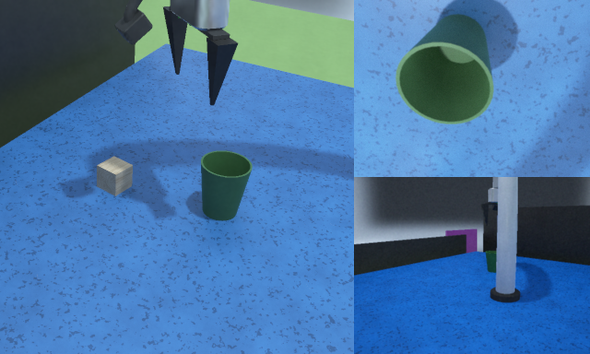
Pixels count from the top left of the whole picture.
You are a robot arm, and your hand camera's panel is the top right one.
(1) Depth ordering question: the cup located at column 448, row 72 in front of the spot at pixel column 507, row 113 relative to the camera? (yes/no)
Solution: yes
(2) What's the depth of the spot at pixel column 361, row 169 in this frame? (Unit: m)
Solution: 0.445 m
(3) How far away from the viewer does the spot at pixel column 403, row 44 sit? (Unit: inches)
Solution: 12.5 in
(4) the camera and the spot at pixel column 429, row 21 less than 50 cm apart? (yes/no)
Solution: yes
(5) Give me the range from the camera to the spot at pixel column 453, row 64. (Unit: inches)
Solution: 12.4 in
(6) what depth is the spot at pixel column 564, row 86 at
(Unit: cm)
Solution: 32.5 cm
